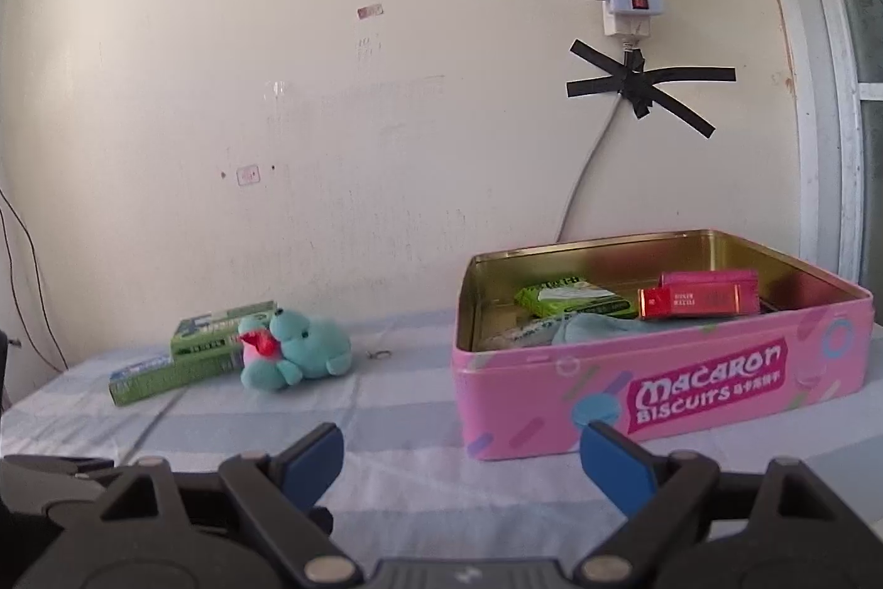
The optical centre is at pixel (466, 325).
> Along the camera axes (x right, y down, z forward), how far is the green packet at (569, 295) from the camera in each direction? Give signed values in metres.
0.100, -0.030, 0.465
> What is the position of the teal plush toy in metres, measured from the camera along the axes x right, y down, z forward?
-0.158, 0.022, 0.397
